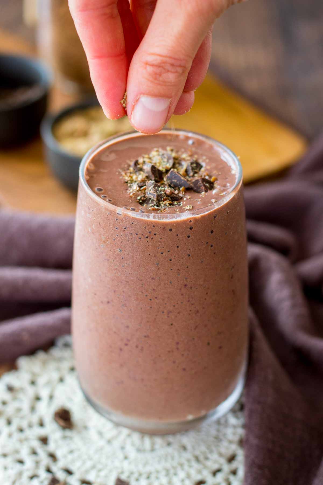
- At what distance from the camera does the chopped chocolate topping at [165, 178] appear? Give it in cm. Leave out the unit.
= 32.9
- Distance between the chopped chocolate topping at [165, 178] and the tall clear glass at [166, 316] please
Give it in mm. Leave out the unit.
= 56
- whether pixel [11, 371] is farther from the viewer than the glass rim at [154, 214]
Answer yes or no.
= yes
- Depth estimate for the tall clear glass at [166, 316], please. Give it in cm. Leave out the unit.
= 32.2
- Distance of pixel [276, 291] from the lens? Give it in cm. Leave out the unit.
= 42.7
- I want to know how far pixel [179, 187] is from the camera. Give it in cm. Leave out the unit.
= 32.6
